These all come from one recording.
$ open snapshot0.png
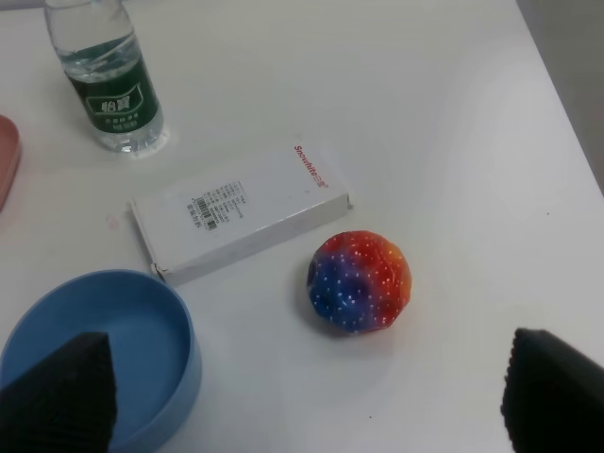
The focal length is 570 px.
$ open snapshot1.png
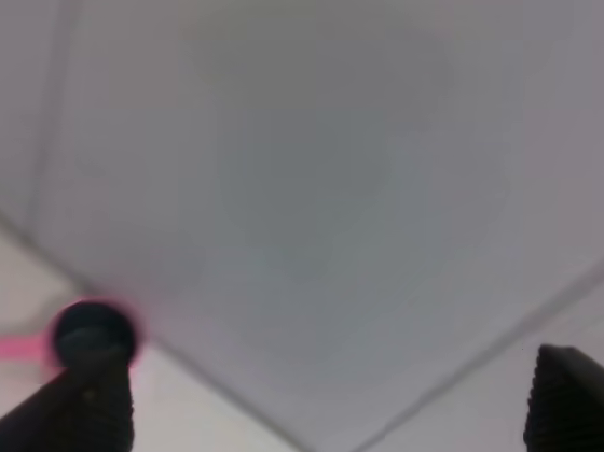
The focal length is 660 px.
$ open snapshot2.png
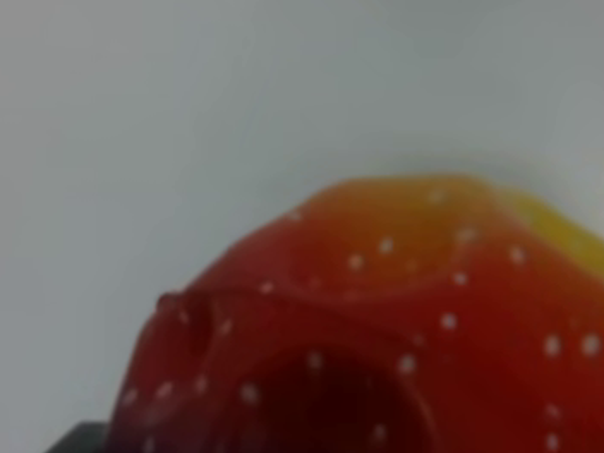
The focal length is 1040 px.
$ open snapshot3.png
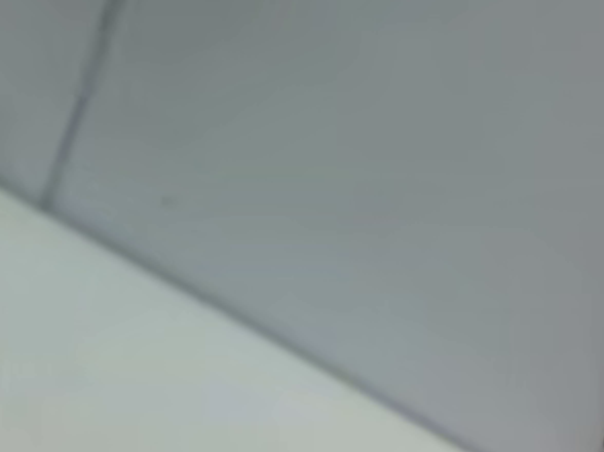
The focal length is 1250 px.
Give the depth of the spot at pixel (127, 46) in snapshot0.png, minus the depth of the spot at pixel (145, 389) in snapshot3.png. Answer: -33.6cm
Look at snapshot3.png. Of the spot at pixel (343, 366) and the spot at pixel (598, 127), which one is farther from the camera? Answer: the spot at pixel (343, 366)
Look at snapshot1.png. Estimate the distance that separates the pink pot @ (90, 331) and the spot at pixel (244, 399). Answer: about 16.5cm
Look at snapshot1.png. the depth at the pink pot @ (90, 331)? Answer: about 62.7cm
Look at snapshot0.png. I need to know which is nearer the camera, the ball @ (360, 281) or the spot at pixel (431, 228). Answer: the ball @ (360, 281)
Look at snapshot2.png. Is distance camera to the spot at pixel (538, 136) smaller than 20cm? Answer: no
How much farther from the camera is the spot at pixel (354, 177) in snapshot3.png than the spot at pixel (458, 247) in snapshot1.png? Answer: 28.5cm
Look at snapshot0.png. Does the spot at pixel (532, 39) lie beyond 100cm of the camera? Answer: no
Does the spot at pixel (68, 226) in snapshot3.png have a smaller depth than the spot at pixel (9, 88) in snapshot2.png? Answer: no
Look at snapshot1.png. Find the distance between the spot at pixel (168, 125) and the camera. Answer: about 50.3cm
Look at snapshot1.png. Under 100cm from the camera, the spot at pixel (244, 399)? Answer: yes
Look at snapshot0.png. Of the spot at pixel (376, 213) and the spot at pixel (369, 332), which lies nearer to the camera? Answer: the spot at pixel (369, 332)
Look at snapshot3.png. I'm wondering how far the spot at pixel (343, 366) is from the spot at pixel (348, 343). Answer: about 2.1cm
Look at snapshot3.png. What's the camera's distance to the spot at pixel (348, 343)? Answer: about 82.4cm
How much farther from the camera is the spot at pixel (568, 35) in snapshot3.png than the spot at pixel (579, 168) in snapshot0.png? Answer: 16.0cm
